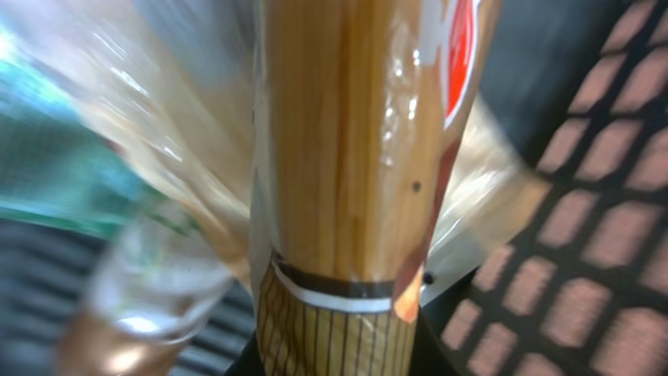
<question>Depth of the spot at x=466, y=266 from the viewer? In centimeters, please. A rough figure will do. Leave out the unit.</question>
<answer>19</answer>
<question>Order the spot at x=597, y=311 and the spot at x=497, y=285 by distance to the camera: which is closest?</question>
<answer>spot at x=597, y=311</answer>
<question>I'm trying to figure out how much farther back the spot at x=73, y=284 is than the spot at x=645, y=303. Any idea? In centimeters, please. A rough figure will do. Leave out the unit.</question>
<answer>5</answer>
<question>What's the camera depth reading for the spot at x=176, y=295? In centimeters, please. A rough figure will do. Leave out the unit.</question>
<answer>14</answer>
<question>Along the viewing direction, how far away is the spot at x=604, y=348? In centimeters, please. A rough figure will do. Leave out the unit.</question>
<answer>12</answer>
